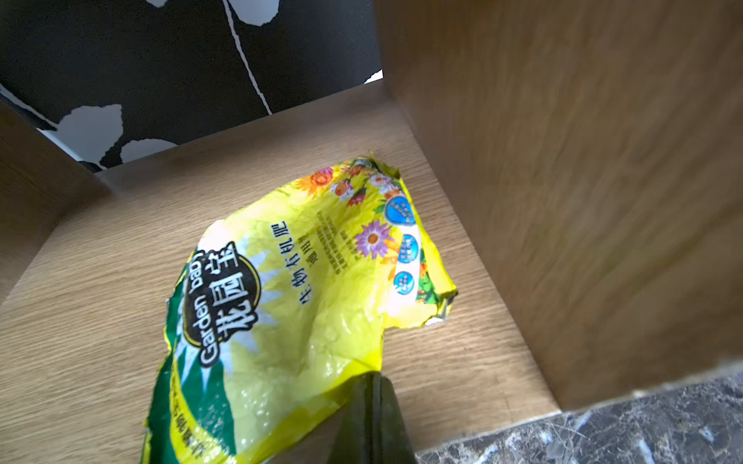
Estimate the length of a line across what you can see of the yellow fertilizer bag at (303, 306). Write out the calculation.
Real size ≈ 12.1 cm
Edges: (155, 387), (430, 239)
Size in the image = √((430 − 155)² + (387 − 239)²) = 312 px
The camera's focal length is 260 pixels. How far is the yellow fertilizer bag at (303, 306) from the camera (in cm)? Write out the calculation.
Distance from the camera = focal length × real size ÷ size in the image = 260 × 12.1 ÷ 312 = 10.1 cm
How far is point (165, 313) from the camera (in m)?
0.14
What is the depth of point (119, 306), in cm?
15.1
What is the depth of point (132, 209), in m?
0.21
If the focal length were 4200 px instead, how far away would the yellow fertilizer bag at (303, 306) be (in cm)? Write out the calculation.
Distance from the camera = focal length × real size ÷ size in the image = 4200 × 12.1 ÷ 312 = 162.9 cm
